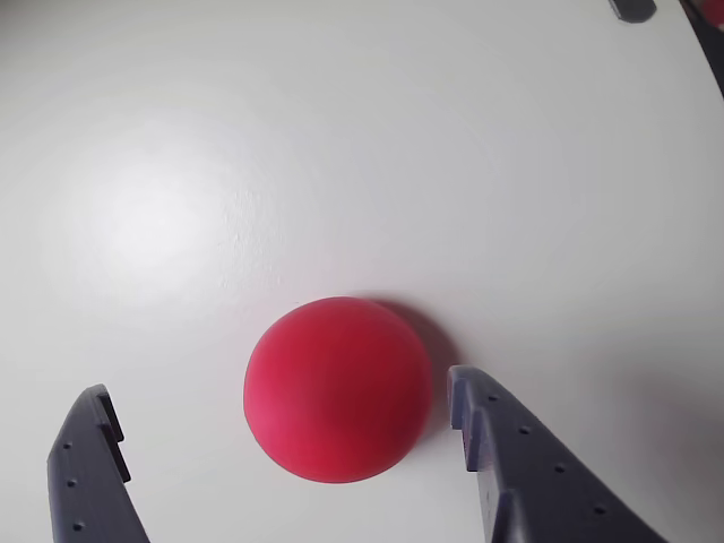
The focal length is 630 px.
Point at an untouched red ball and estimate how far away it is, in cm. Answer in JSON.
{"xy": [337, 387], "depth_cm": 17.5}
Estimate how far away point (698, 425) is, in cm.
23.4
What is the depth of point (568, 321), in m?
0.231
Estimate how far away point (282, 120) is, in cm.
22.6
